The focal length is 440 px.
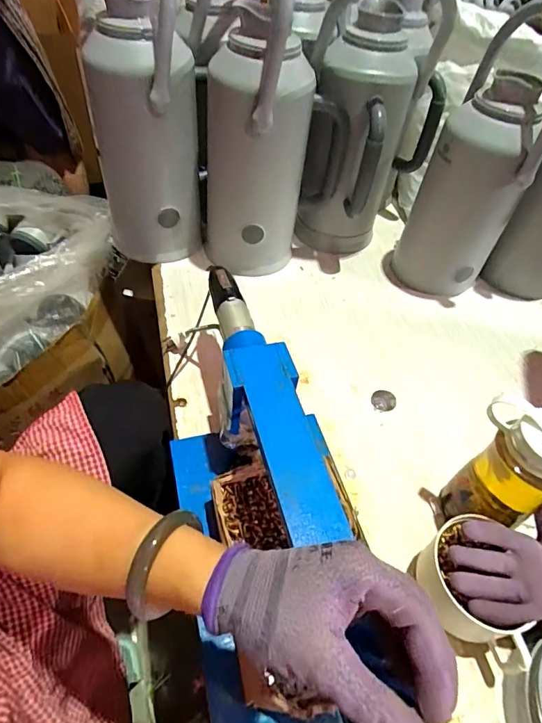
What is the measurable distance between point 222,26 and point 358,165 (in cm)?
30.0

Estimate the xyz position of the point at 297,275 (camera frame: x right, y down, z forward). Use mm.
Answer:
(50, -160, 814)

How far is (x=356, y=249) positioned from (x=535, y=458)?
572 millimetres

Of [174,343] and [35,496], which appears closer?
[35,496]

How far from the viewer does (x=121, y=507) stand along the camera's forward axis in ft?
1.068

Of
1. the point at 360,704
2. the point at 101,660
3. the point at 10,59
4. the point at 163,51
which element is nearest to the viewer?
the point at 360,704

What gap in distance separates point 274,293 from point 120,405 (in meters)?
0.325

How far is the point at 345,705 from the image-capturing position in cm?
22.8

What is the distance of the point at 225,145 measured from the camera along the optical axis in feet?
2.176

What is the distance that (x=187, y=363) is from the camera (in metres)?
0.669

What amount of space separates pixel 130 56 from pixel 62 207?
54.5 cm

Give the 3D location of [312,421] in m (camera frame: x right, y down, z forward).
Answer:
(0.058, 0.084, 0.623)

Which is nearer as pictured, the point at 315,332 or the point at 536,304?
the point at 315,332

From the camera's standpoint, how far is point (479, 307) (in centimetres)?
81.9

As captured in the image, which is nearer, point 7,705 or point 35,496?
point 35,496

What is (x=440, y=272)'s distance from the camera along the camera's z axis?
78.7 centimetres

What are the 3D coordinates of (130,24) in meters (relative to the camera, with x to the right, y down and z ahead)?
(-0.182, -0.437, 0.561)

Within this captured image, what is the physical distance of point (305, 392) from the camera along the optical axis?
2.174ft

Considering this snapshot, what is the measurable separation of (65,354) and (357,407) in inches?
21.06

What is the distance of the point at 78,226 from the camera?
102.4 cm

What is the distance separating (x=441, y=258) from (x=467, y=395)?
9.82 inches

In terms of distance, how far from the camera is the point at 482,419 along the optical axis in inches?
25.94

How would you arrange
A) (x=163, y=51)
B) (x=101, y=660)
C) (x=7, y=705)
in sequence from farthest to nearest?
(x=101, y=660) → (x=163, y=51) → (x=7, y=705)
